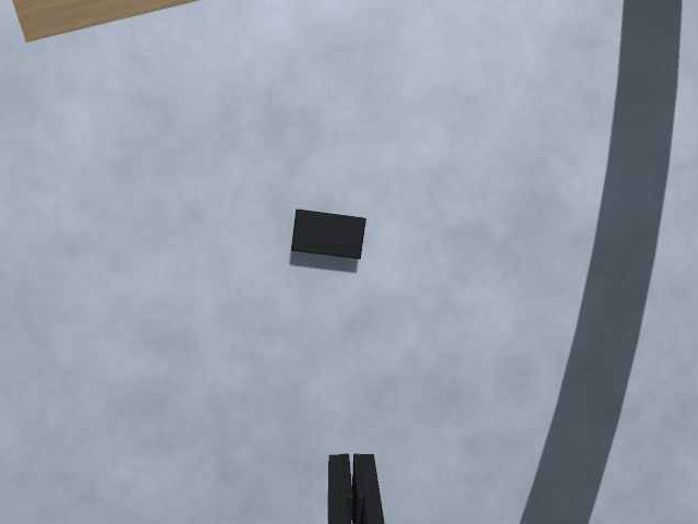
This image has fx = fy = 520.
Straight-line distance, the block at (x=328, y=234) to the surface at (x=540, y=242): 0.16 m.
Relative to the camera, the surface at (x=540, y=242) sits at a depth of 0.40 m.
The estimated distance from the surface at (x=445, y=467) to the surface at (x=197, y=433) is 0.19 m.
In camera coordinates, the block at (x=328, y=234) has a depth of 0.36 m.
The estimated depth of the surface at (x=677, y=156) from the camera is 0.41 m.
A string stretched from the surface at (x=261, y=491) to the surface at (x=36, y=475) would measure 0.17 m.
